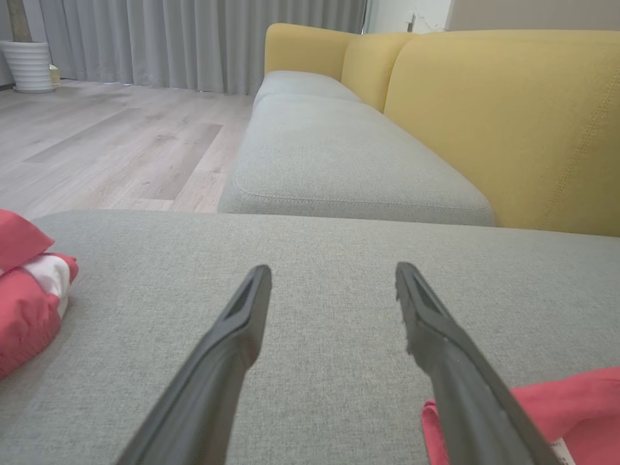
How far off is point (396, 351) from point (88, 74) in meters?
4.20

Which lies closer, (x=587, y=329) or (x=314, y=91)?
(x=587, y=329)

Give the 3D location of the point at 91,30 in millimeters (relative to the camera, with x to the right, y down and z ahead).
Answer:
(-2098, -1948, 3135)

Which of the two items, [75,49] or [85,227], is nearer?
[85,227]

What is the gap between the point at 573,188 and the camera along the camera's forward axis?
1.804ft

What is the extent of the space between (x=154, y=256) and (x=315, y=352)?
193mm

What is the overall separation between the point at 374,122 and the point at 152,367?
1025 millimetres

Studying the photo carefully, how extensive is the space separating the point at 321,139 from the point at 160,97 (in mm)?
2736

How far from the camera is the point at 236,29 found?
3.25m

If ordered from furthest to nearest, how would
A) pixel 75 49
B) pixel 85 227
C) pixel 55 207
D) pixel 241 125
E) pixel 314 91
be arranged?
pixel 75 49, pixel 241 125, pixel 314 91, pixel 55 207, pixel 85 227

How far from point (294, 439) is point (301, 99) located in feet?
4.20

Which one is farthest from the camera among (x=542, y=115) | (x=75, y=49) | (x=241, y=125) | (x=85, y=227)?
(x=75, y=49)

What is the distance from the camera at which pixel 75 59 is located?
3.24 meters

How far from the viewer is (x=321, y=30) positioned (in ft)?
8.34

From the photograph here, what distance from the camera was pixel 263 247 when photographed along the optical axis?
0.34 m

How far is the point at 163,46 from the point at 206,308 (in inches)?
150.14

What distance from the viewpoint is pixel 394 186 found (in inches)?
24.26

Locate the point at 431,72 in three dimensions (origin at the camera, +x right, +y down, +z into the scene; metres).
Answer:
(0.415, -0.548, 1.063)

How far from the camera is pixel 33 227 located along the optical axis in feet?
0.78

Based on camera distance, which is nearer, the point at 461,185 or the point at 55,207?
the point at 461,185

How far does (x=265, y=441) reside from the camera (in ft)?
0.57

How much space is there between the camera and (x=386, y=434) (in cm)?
17.8

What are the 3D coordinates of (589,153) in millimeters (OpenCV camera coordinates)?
(494, -141, 517)
